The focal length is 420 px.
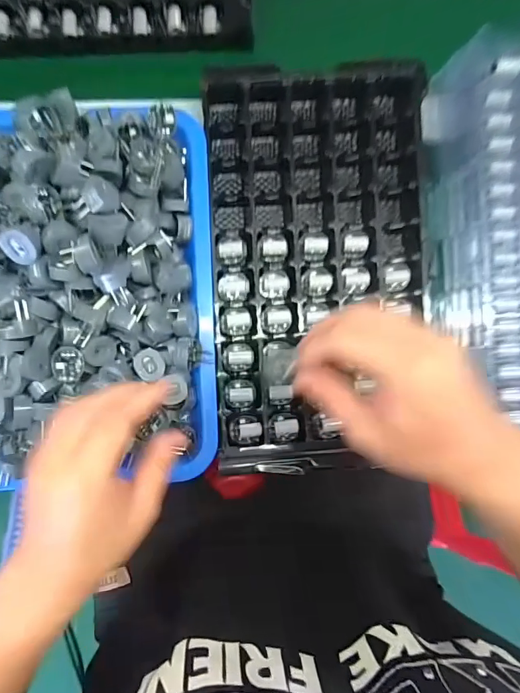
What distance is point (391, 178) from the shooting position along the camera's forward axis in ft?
1.422

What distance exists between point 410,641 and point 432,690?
3.6 cm

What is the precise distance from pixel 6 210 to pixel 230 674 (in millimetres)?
354

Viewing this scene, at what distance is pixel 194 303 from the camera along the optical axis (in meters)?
0.366

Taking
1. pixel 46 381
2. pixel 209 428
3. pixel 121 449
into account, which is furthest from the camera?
pixel 209 428

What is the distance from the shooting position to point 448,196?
0.417 m

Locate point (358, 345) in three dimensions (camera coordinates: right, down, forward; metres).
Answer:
(0.052, 0.000, 0.245)

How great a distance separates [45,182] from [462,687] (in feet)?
1.361

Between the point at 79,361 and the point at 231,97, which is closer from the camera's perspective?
the point at 79,361

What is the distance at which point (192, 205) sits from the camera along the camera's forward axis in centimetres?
37.4

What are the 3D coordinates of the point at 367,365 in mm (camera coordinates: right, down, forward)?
(56, 11, 243)

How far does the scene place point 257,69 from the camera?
0.382m

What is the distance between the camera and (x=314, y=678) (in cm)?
26.1

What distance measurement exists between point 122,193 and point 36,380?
0.561 ft

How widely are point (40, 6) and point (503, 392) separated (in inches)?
21.53

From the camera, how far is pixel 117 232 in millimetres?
313

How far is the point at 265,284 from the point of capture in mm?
399

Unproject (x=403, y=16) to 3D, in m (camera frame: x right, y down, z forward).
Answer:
(0.484, -1.164, 1.626)

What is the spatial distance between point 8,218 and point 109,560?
10.20 inches

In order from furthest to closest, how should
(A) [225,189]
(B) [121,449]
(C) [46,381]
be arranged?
(A) [225,189]
(C) [46,381]
(B) [121,449]

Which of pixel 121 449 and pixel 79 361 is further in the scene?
pixel 79 361

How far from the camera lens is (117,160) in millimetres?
330
